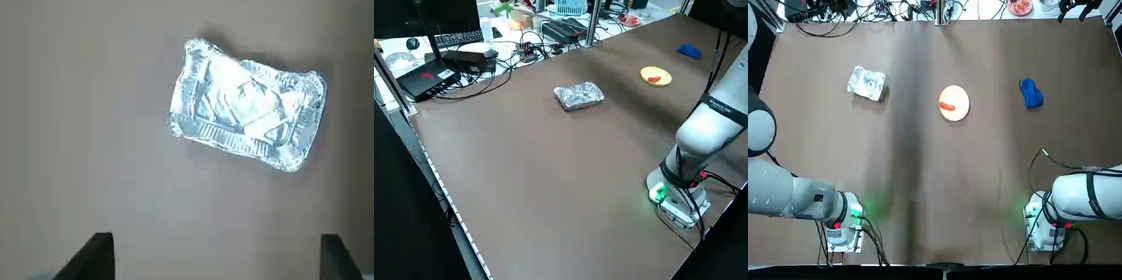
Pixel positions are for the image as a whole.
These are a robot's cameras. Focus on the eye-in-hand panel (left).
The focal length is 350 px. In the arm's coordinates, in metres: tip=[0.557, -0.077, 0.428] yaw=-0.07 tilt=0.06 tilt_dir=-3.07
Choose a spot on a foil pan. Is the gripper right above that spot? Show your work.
Foil pan: pixel (248, 105)
Going straight down, the gripper lands at: (251, 122)
Gap right in the image ~ -0.006 m
Gap up in the image ~ 0.029 m
Image right, in the arm's axes = (cos(yaw), sin(yaw)) = (cos(-0.07), sin(-0.07)) = (0.998, -0.070)
Image up, in the arm's axes = (-sin(yaw), cos(yaw)) = (0.070, 0.998)
Move = gap right * image right + gap up * image up = -0.006 * (0.998, -0.070) + 0.029 * (0.070, 0.998) = (-0.004, 0.029) m
Target = tip + move = (0.557, -0.077) + (-0.004, 0.029) = (0.553, -0.048) m
Distance to move = sqrt((-0.004)**2 + 0.029**2) = 0.029 m
Lined up (within 0.02 m)? 0.029 >= 0.02, so no
